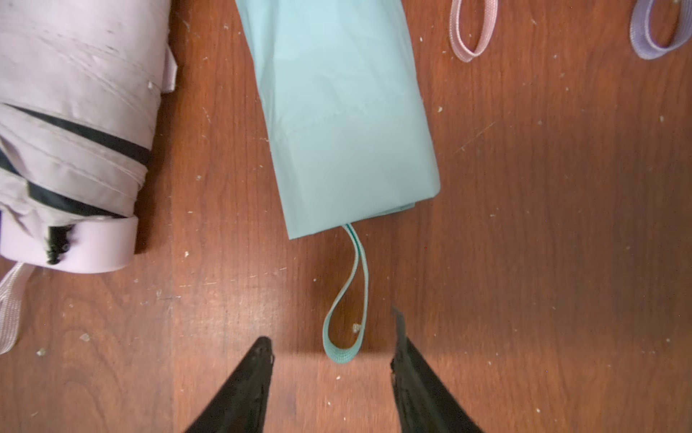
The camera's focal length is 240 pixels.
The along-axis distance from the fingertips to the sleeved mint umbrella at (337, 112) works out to 4.5 cm.
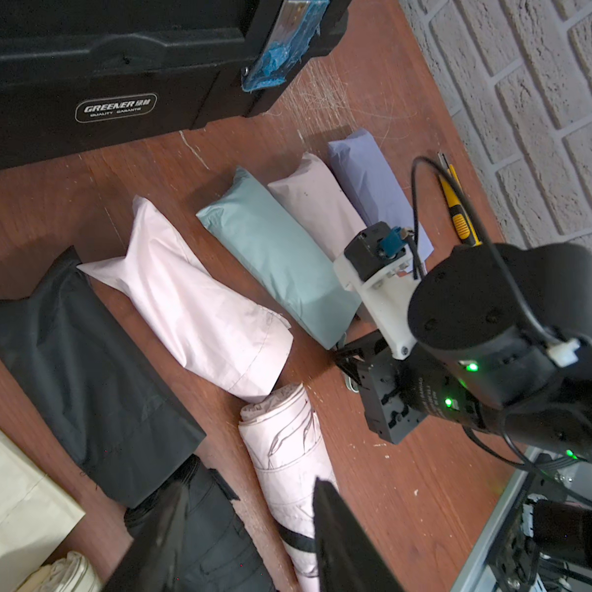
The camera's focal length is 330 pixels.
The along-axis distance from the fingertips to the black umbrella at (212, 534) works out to 7.4 cm.
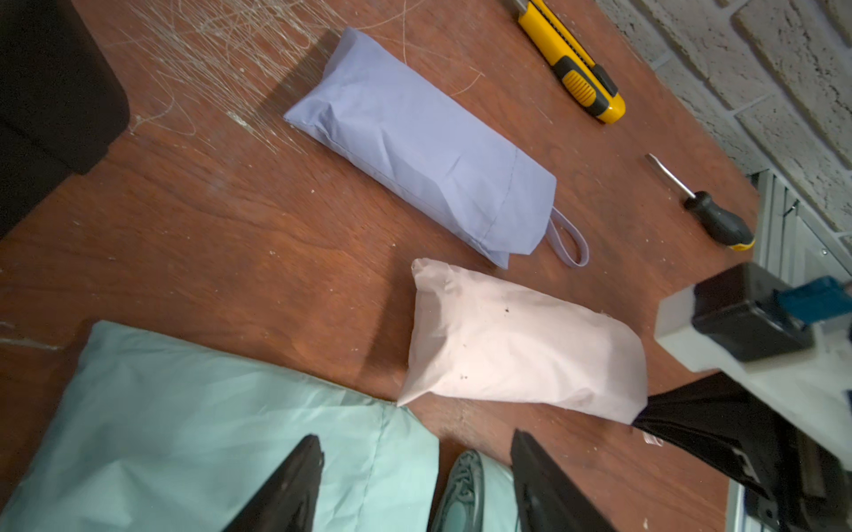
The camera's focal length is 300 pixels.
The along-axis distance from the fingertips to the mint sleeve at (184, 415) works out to 2.9 cm.
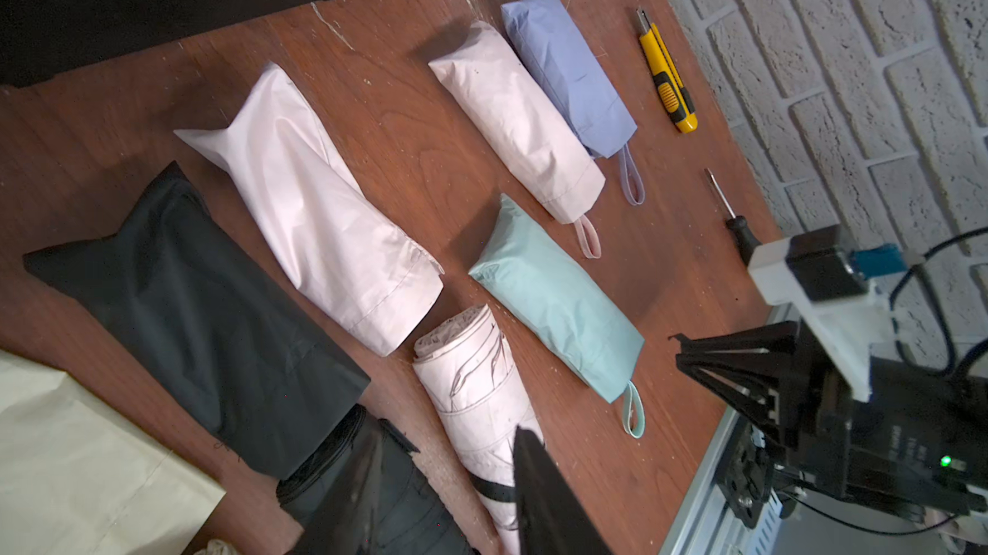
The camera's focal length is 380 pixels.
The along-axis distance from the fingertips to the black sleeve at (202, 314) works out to 9.6 cm.
